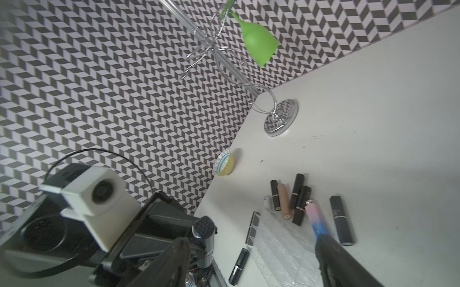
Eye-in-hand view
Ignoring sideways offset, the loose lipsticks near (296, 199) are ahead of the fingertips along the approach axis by 19.6 centimeters.
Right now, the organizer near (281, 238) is 26.3 centimeters from the gripper tips.
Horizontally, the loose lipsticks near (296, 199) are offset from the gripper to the right.
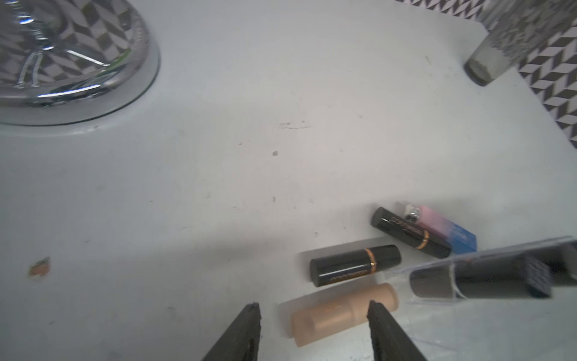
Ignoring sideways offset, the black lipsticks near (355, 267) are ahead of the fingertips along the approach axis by 6.0 centimeters.
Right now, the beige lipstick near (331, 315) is 6.3 centimeters from the gripper tips.
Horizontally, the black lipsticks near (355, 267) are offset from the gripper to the right.
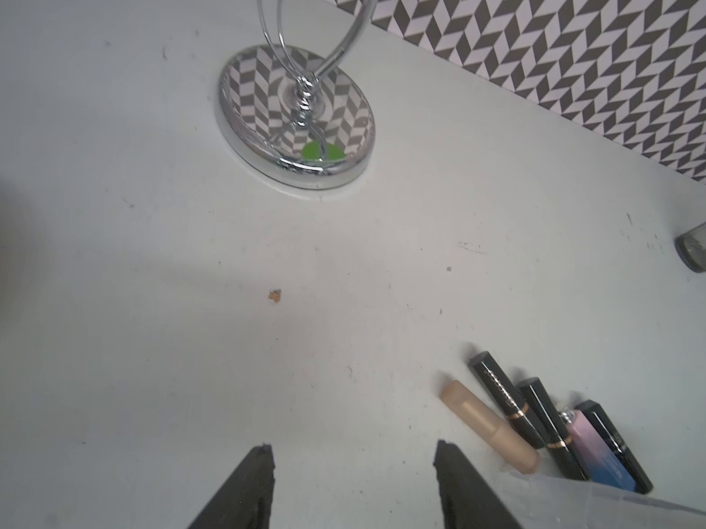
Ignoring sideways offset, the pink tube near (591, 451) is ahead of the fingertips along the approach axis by 10.5 centimeters.
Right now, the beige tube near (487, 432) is 18.9 centimeters from the gripper tips.
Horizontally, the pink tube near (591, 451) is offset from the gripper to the right.
